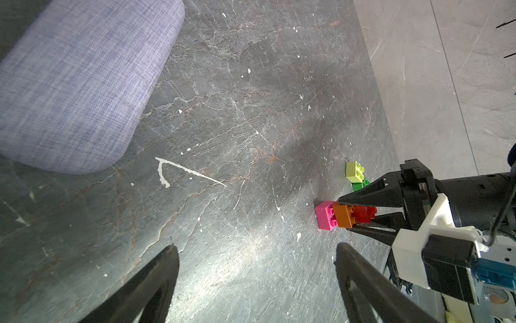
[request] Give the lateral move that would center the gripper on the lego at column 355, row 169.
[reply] 0.193 metres right
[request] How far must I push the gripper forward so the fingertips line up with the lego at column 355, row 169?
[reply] 0.240 metres
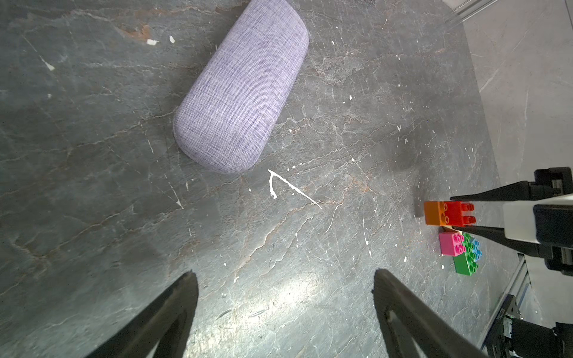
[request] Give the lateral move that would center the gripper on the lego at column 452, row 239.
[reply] 0.267 metres right
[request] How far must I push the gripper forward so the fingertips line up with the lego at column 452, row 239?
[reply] 0.177 metres
